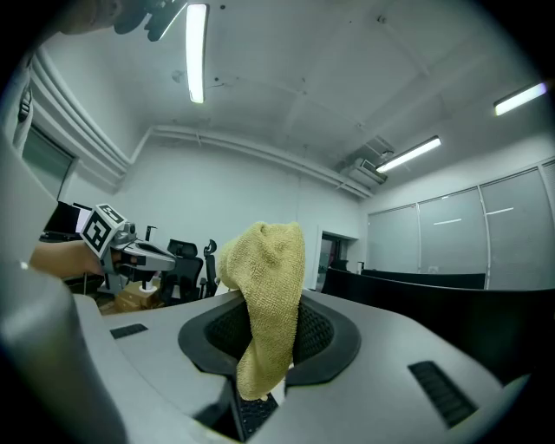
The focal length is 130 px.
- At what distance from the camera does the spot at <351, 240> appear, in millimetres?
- 3123mm.
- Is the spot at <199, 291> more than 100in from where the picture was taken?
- No.
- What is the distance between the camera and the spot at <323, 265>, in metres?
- 2.916m.
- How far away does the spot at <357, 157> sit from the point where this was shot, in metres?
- 2.549m.
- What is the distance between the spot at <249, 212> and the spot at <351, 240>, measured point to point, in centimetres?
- 266.4cm.
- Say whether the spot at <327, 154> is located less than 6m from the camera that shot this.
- Yes.
